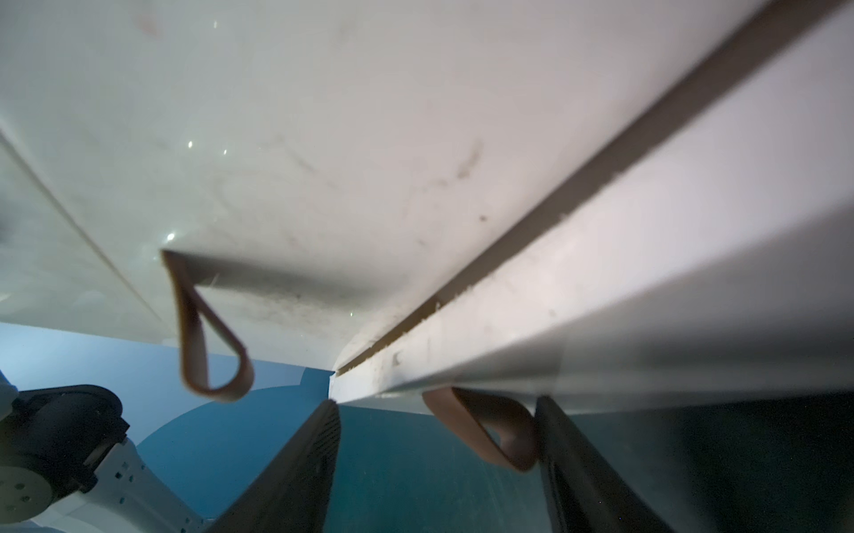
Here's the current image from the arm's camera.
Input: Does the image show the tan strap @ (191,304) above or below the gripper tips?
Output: above
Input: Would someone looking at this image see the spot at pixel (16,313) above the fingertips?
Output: yes
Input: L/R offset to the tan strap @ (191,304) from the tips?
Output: left 2.0 inches
